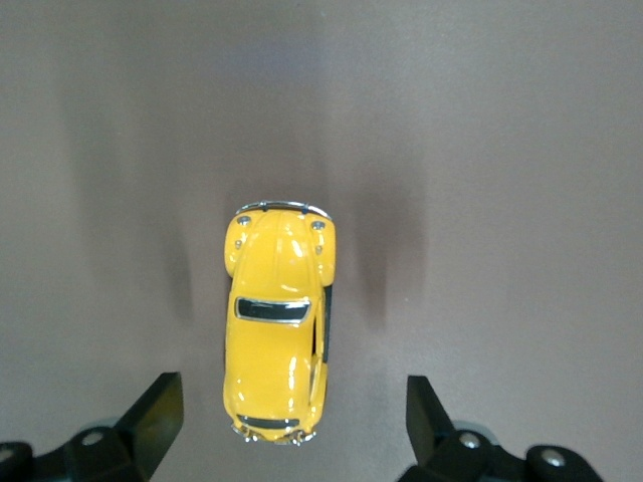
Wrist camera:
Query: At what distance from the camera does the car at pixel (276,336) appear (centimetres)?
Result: 15.3 centimeters
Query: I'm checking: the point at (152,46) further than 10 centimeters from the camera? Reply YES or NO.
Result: YES
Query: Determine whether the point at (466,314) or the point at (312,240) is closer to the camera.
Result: The point at (312,240)
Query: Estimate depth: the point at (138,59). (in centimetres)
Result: 17.2 centimeters
